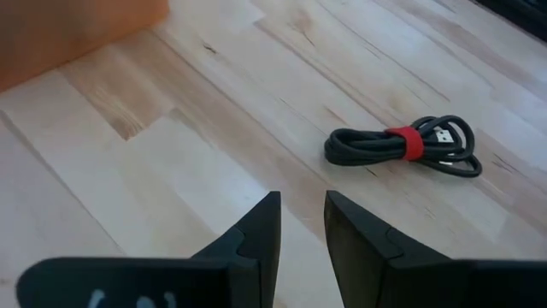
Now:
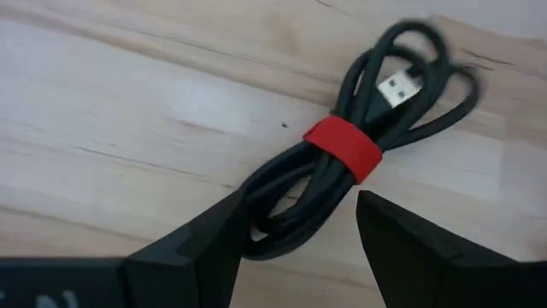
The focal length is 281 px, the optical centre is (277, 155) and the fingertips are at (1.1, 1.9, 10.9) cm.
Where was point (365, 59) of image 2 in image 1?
[430, 119]
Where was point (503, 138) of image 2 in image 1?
[509, 210]
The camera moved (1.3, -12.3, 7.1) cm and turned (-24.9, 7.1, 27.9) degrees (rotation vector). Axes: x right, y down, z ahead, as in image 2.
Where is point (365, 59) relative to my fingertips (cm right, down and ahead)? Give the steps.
Same point in image 1: (430, 119)
Lens distortion: small
Corrected for the turn = (430, 119) rotated by (24.9, -7.1, -27.9) degrees = (345, -87)
Disparity in y = -87 - 59 = -146 px
Pixels from centre = -87 - 155 = -242 px
Depth = (focal length × move down - pixels from centre × move ahead) / disparity = (281 × (-12.3) - (-242) × 7.1) / (-146) = (-3456.3 - (-1718.2)) / (-146) = -1738.1 / (-146) = 11.9 cm
Right of the camera = (x - centre x) × depth / focal length = (365 - 277) × 11.9 / 281 = 3.7 cm
Down from the camera = (y - centre y) × depth / focal length = (59 - 155) × 11.9 / 281 = -4.1 cm
Offset = (right, down, depth) - fingertips = (3.7, -4.1, 11.9) - (1.1, 1.9, 10.9) = (2.6, -6.0, 1.0) cm
If I closed now, would that point be between the fingertips? no
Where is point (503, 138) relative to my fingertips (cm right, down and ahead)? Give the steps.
Same point in image 1: (509, 210)
Lens distortion: small
Corrected for the turn = (509, 210) rotated by (24.9, -7.1, -27.9) degrees = (444, -18)
Disparity in y = -18 - 138 = -156 px
Pixels from centre = -18 - 155 = -173 px
Depth = (focal length × move down - pixels from centre × move ahead) / disparity = (281 × (-12.3) - (-173) × 7.1) / (-156) = (-3456.3 - (-1228.3)) / (-156) = -2228 / (-156) = 14.3 cm
Right of the camera ≈ 11.7 cm
Down from the camera ≈ -0.9 cm
Offset = (right, down, depth) - fingertips = (11.7, -0.9, 14.3) - (1.1, 1.9, 10.9) = (10.6, -2.8, 3.4) cm
If I closed now, would that point be between the fingertips? no
